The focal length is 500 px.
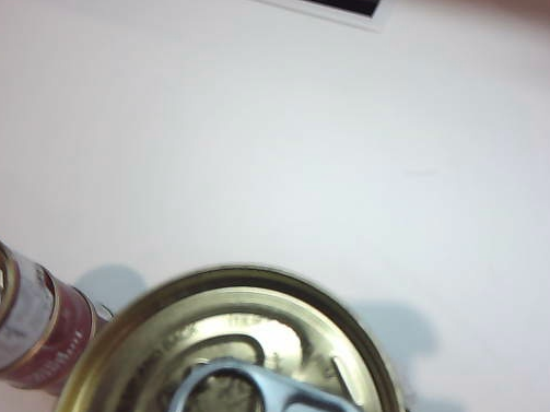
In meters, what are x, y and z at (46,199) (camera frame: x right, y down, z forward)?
(-0.174, -0.005, 0.387)

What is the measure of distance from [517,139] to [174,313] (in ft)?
1.136

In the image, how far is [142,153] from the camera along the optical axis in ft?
1.300

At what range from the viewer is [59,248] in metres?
0.367

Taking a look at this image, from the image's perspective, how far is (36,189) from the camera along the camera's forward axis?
0.392 metres

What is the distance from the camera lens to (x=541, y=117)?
1.212 ft

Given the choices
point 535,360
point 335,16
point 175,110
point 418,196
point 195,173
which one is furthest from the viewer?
point 335,16

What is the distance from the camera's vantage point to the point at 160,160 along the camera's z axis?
1.285ft

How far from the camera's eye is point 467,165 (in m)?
0.359

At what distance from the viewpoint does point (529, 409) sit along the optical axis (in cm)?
28.6

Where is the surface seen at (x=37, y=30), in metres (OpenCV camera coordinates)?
(-0.221, -0.164, 0.472)

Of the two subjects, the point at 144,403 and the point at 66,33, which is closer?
the point at 144,403

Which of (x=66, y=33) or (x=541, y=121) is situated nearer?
(x=541, y=121)

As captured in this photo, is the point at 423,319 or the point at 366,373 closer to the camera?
the point at 366,373

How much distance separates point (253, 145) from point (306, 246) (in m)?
0.095

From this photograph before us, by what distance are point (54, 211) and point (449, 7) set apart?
1.205 feet

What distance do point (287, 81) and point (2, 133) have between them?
0.239 meters

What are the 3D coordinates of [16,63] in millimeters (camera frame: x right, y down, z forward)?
(-231, -128, 455)

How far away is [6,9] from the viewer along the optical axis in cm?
48.9

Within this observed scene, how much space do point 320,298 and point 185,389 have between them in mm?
26

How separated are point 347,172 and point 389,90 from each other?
8.3 centimetres

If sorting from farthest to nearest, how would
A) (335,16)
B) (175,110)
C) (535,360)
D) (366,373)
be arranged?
(335,16)
(175,110)
(535,360)
(366,373)

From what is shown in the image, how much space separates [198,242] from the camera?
0.357 meters
